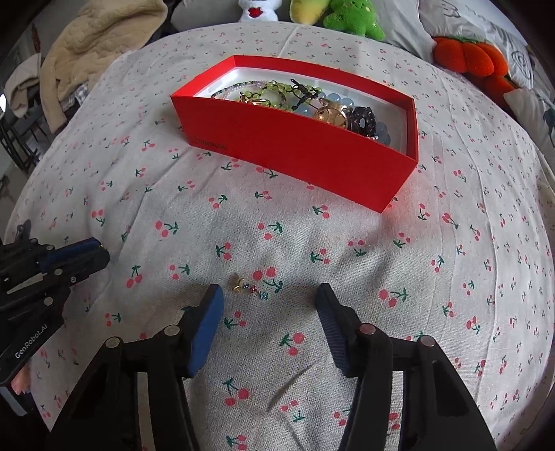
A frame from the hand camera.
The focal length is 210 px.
Could you estimate how far the red box at (x=298, y=152) is from the camera? Roughly is fine.
13 cm

What's the camera's distance to point (x=364, y=351)? Roughly is fine.
6 cm

What's the distance from my viewpoint to point (x=264, y=289)? Roughly is fine.
12 cm

